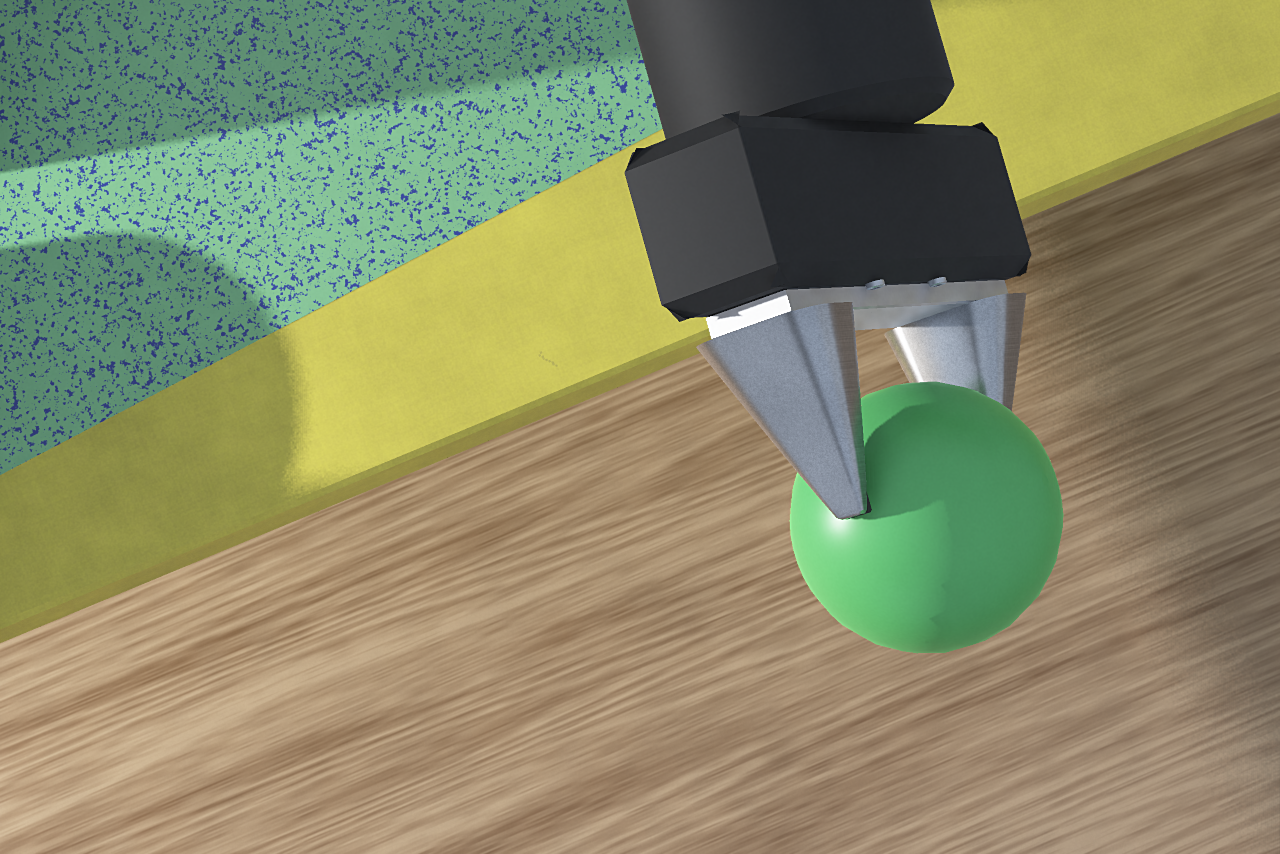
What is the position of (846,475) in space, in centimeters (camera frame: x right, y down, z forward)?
(4.8, 1.1, 80.3)

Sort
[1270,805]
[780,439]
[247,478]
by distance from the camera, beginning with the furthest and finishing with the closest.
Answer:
[1270,805]
[247,478]
[780,439]

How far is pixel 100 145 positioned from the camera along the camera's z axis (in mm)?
1135

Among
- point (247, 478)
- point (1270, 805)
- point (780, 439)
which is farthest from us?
point (1270, 805)

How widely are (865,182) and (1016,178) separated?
321 mm

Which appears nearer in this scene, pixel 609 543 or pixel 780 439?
pixel 780 439

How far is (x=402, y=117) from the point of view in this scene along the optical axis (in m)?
1.139

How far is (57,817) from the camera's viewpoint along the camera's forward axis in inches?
68.70

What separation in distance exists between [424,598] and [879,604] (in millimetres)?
966

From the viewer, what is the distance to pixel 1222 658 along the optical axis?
177.1 centimetres

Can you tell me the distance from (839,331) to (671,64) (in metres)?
0.086

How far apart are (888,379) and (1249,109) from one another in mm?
655

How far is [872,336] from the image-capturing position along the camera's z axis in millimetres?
1796

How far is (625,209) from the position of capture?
1135 millimetres

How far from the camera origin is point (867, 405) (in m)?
0.830

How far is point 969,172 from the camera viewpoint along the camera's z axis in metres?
0.880

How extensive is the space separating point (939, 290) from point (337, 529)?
3.111ft

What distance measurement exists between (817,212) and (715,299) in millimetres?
34

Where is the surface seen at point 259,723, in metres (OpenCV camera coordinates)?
(-0.195, 0.152, 1.755)

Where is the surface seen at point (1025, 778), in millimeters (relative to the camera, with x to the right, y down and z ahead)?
(198, 181, 1758)

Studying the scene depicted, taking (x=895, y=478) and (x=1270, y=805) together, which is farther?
(x=1270, y=805)

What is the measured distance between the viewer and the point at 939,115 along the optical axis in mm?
1143

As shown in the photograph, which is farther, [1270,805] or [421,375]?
[1270,805]
